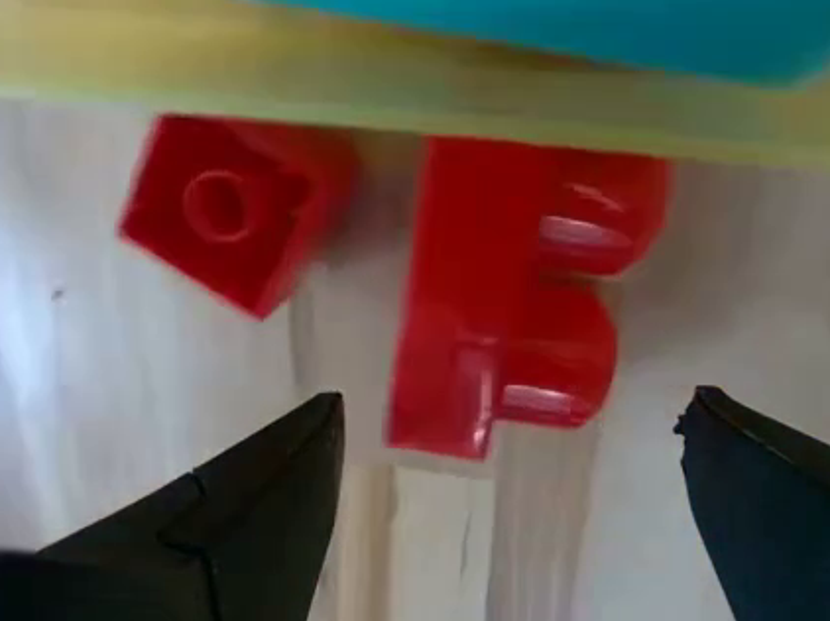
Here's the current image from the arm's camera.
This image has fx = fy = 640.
Query: Left/right offset of the red studded block at pixel (502, 319) with respect to the end effector?
Result: It comes to 2 millimetres left.
